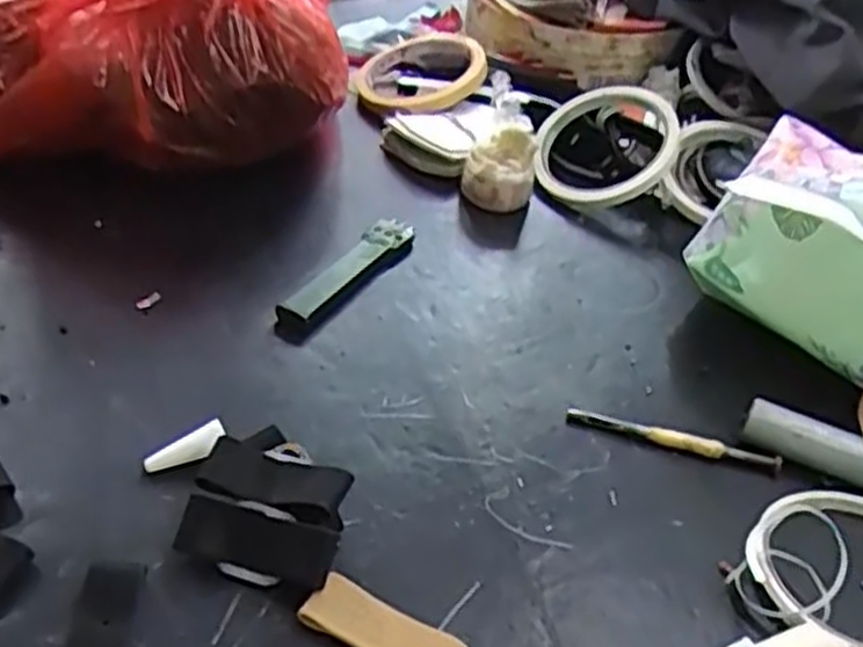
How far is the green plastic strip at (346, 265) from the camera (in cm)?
48.5
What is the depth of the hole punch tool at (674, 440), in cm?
40.7
